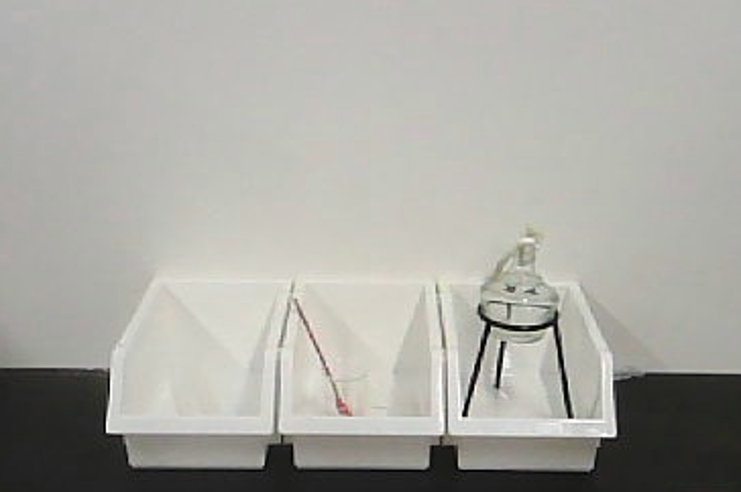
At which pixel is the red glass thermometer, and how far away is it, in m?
(338, 399), 1.041 m
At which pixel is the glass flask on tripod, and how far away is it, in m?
(520, 303), 1.005 m
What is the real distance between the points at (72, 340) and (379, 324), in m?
0.350
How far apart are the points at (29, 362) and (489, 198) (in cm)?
55.7
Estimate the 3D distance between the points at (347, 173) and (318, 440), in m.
0.297
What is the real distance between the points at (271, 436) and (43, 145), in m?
0.408
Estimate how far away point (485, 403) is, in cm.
107.3
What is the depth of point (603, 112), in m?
1.027
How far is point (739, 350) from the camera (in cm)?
114.0
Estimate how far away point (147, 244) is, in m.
1.091
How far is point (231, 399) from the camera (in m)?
1.083
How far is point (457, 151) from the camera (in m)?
1.045
